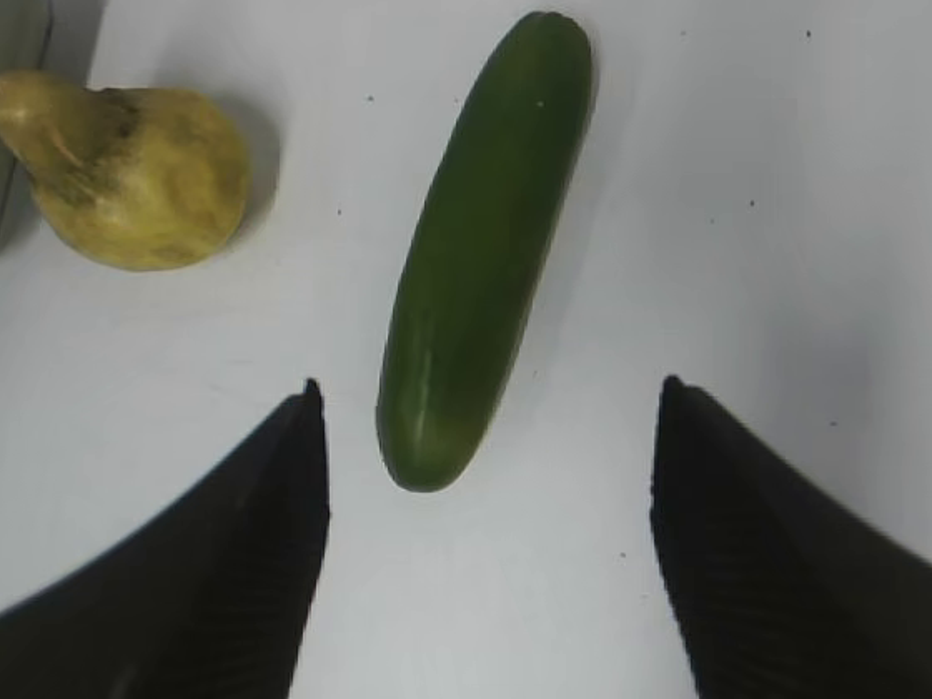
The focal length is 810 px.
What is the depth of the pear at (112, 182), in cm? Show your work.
Actual size ≈ 6.1 cm
Endpoints: (103, 261), (124, 90)
Size in pixels = √((124 - 103)² + (261 - 90)²) = 172 px
Distance from the camera = focal length × actual size / size in pixels = 810 × 6.1 / 172 = 28.7 cm
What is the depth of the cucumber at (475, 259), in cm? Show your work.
Actual size ≈ 18.1 cm
Endpoints: (406, 488), (550, 13)
Size in pixels = √((550 - 406)² + (488 - 13)²) = 496 px
Distance from the camera = focal length × actual size / size in pixels = 810 × 18.1 / 496 = 29.6 cm
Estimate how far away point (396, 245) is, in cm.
32.6
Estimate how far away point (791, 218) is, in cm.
31.1
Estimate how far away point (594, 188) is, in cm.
32.0
